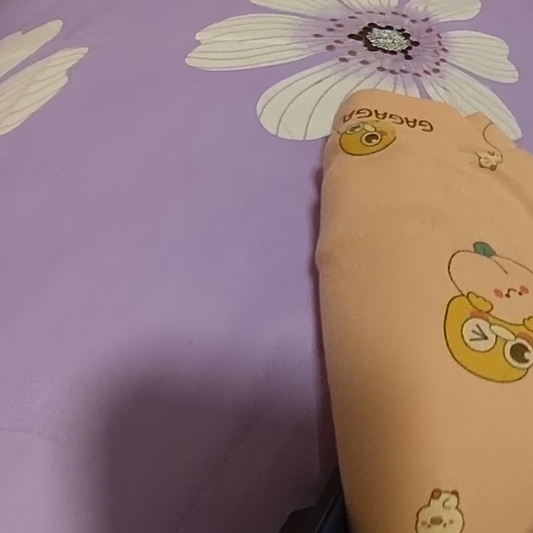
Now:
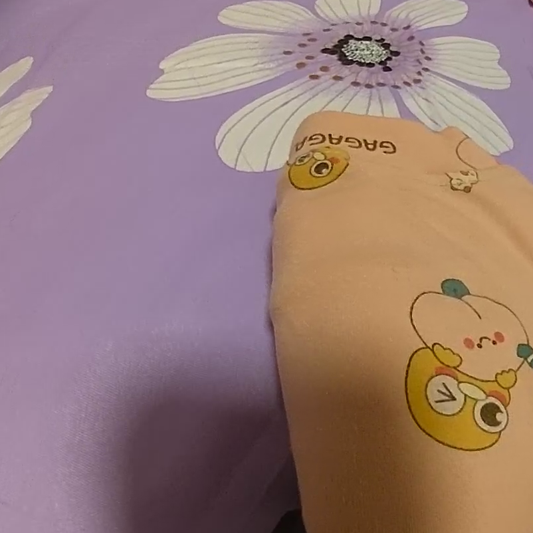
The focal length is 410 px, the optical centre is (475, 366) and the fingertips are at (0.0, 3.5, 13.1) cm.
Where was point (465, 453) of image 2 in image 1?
[496, 384]
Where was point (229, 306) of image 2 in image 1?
[274, 253]
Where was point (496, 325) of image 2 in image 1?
[520, 281]
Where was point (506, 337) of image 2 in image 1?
[530, 290]
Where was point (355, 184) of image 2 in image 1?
[399, 154]
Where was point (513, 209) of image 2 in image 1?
[529, 185]
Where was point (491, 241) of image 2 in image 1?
[512, 209]
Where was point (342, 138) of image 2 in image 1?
[387, 114]
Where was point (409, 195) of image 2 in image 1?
[445, 165]
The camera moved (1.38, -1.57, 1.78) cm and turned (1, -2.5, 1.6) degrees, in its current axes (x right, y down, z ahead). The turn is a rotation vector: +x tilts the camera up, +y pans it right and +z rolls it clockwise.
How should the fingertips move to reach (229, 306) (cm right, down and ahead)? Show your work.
In image 1: (274, 253)
Lens distortion: too large to triangulate
Estimated depth ≈ 11.1 cm
Right of the camera ≈ -7.7 cm
Down from the camera ≈ -1.9 cm
Offset = (right, down, depth) - fingertips = (-7.7, -1.9, 11.1) - (0.0, 3.5, 13.1) = (-7.7, -5.4, -2.0) cm
Between the fingers? no
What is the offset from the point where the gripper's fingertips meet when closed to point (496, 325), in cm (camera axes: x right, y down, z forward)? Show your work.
In image 1: (520, 281)
Lens distortion: small
With the camera's turn undone = (520, 281) rotated by (-1, 2.5, -1.6) degrees = (536, 287)
Shift in x = 536 - 496 = 40 px
Pixels from centre = 536 - 475 = 61 px
Depth = (focal length * move right - pixels from centre * move ahead) / shift = (410 * 1.38 - 61 * 1.78) / 40 = (565.8 - 108.58) / 40 = 457.22 / 40 = 11.4 cm
Right of the camera = (x - centre x) * depth / focal length = (496 - 475) * 11.4 / 410 = 0.6 cm
Down from the camera = (y - centre y) * depth / focal length = (325 - 366) * 11.4 / 410 = -1.1 cm
Offset = (right, down, depth) - fingertips = (0.6, -1.1, 11.4) - (0.0, 3.5, 13.1) = (0.6, -4.6, -1.7) cm
Between the fingers? no
